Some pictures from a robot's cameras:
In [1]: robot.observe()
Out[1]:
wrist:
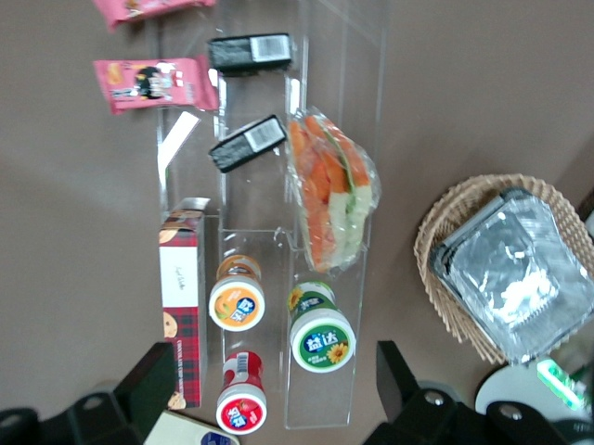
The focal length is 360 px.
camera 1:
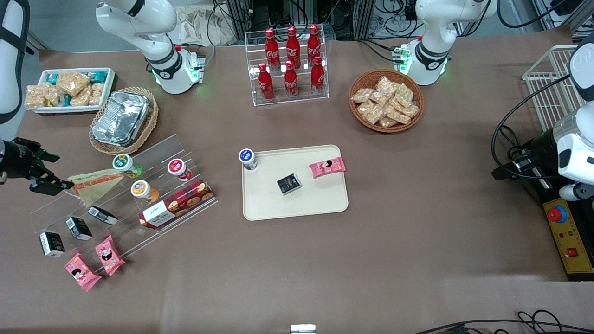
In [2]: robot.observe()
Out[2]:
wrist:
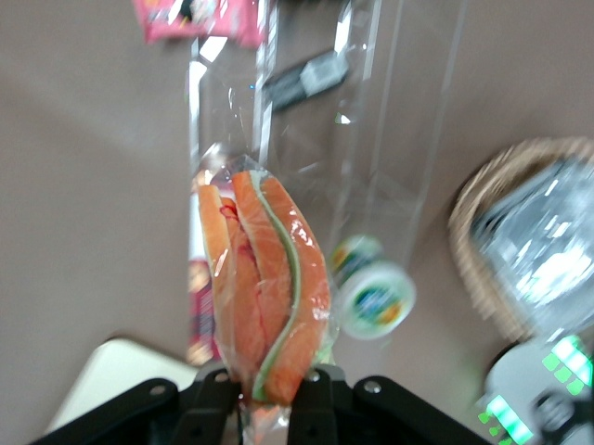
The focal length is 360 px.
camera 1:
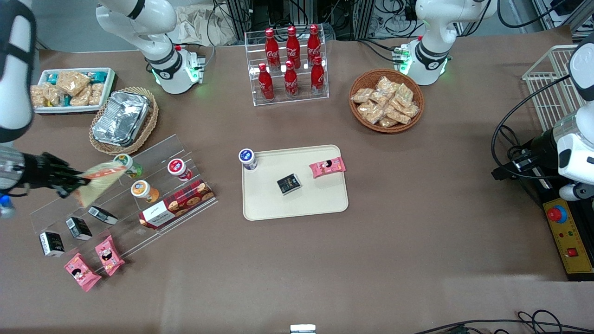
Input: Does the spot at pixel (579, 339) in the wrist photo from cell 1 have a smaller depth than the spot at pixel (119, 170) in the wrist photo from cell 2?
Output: no
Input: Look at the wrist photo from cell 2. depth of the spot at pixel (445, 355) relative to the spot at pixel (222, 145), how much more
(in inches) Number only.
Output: 6.3
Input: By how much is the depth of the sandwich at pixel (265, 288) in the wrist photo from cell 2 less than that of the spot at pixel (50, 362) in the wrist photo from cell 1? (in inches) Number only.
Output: 15.9
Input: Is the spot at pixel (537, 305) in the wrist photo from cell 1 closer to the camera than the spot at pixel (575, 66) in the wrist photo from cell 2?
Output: no
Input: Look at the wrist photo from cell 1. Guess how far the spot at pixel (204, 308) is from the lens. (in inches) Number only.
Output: 17.6
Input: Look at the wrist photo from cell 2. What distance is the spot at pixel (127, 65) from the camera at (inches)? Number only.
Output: 16.2
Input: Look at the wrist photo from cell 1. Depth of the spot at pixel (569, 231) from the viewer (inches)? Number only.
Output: 19.8
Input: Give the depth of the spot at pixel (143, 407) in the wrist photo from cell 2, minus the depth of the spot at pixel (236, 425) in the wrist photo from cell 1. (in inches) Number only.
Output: -11.6
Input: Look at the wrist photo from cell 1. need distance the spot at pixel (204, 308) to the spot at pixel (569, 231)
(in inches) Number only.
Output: 20.3
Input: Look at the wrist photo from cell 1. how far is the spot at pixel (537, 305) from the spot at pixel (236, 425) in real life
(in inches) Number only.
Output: 18.2
